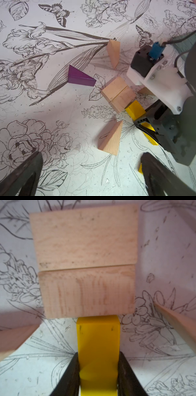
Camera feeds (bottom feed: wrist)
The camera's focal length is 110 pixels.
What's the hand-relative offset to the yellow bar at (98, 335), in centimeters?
Left 0.1 centimeters, then up 3.1 centimeters, then back 0.6 centimeters.
